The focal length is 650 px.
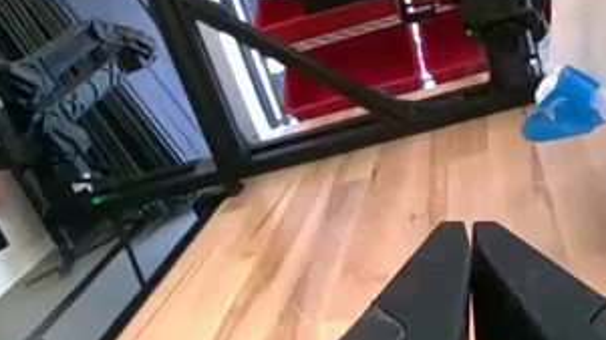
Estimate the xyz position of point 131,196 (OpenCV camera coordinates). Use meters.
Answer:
(-0.217, 0.033, 0.897)

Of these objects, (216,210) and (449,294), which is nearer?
(449,294)

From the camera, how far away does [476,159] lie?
2.046 ft

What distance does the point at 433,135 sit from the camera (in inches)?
28.61

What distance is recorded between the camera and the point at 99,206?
91.4 cm

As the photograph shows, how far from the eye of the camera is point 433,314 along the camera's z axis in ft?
0.231

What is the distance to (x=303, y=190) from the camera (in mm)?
721

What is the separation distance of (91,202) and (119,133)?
7.302 ft

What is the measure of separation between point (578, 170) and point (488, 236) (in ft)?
1.546

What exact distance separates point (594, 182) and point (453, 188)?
0.435 ft

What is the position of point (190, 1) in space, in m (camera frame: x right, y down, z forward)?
(-0.125, -0.194, 0.767)

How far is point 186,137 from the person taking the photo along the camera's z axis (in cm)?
317.2

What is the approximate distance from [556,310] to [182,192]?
819 mm

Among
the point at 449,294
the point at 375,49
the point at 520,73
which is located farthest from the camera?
the point at 375,49

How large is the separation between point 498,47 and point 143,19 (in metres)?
2.942

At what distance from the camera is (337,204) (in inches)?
25.55

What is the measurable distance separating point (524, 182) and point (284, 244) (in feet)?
0.729

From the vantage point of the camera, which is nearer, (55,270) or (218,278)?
(218,278)

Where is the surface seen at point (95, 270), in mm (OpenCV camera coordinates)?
(-880, 434, 3034)

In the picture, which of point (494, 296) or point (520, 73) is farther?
point (520, 73)

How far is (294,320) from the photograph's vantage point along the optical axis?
1.554ft

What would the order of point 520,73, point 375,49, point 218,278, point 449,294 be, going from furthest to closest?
point 375,49 > point 520,73 > point 218,278 > point 449,294

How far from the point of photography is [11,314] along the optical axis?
289.1 centimetres
